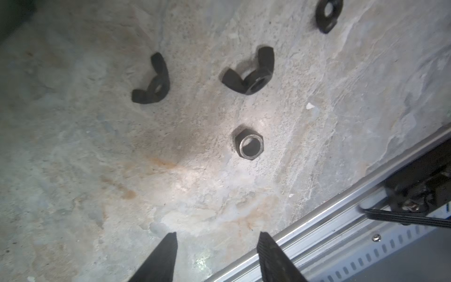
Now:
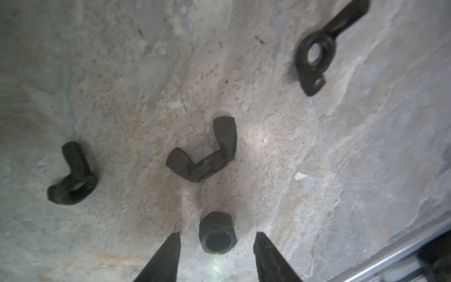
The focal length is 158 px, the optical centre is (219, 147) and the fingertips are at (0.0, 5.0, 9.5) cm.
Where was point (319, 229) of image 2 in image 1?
[319, 155]
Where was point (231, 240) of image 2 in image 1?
[260, 146]
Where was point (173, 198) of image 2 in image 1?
[219, 113]
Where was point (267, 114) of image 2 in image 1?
[293, 52]
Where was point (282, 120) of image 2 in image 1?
[302, 58]
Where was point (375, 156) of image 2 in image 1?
[360, 96]
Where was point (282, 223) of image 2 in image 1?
[293, 146]
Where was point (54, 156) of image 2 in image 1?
[140, 66]
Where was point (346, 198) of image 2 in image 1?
[339, 129]
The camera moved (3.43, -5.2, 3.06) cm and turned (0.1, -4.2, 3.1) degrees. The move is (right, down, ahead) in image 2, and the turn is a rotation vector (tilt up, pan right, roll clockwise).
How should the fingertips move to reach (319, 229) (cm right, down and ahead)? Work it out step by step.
Match in image 1: (319, 155)
Lens distortion: small
With the camera's turn undone = (319, 155) rotated by (-0.1, 4.2, -3.1) degrees = (336, 150)
Shift in y = 150 - 229 = -79 px
Pixels from centre = 150 - 147 = 3 px
Depth = (focal length * move down - pixels from centre * move ahead) / shift = (158 * (-5.2) - 3 * 3.06) / (-79) = (-821.6 - 9.18) / (-79) = -830.78 / (-79) = 10.5 cm
Right of the camera: about 6.7 cm
Down from the camera: about 5.1 cm
From the fingertips = (right, down, depth) - fingertips = (6.7, 5.1, 10.5) - (0.0, 5.0, 9.5) = (6.7, 0.1, 1.0) cm
Between the fingers? no
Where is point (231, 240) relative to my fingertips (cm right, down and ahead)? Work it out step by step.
Match in image 1: (260, 146)
Lens distortion: small
With the camera's turn undone = (260, 146) rotated by (-0.1, 4.2, -3.1) degrees = (273, 144)
Shift in y = 144 - 240 = -96 px
Pixels from centre = 144 - 147 = -3 px
Depth = (focal length * move down - pixels from centre * move ahead) / shift = (158 * (-5.2) - (-3) * 3.06) / (-96) = (-821.6 - (-9.18)) / (-96) = -812.42 / (-96) = 8.5 cm
Right of the camera: about 0.7 cm
Down from the camera: about 4.7 cm
From the fingertips = (right, down, depth) - fingertips = (0.7, 4.7, 8.5) - (0.0, 5.0, 9.5) = (0.7, -0.3, -1.0) cm
Between the fingers? yes
